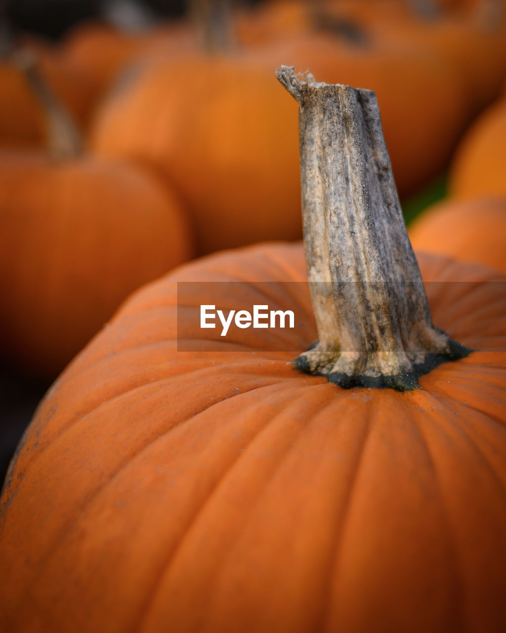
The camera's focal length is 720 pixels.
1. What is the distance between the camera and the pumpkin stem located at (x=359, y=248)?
0.23 metres
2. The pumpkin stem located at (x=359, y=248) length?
0.10 metres
